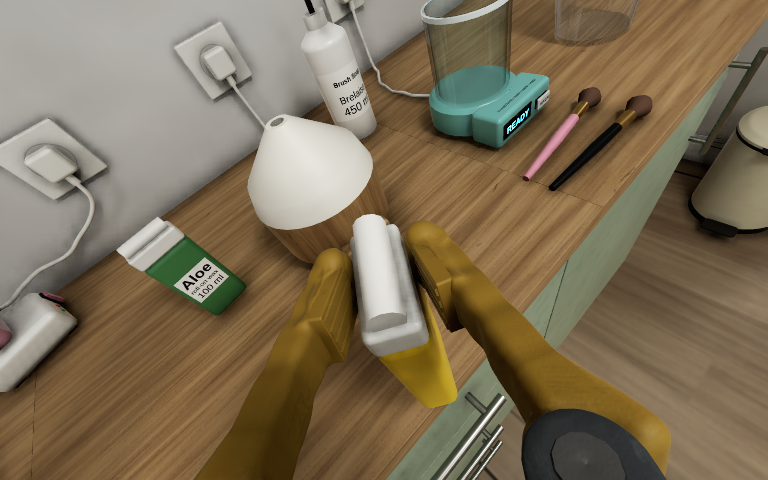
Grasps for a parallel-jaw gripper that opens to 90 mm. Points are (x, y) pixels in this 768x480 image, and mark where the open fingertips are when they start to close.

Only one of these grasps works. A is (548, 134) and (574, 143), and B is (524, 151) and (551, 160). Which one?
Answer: A

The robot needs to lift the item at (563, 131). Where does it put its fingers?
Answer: [[547, 135], [575, 142]]

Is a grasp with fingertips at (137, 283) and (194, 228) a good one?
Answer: Yes

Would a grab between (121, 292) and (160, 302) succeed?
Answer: No

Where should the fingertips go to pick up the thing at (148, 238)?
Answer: [[127, 285], [201, 223]]

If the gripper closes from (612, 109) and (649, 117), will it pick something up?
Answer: No

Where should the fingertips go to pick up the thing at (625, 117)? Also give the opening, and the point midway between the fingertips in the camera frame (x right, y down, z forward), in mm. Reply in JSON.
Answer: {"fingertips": [[584, 143], [613, 154]], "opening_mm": 35, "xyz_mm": [251, -107, 363]}

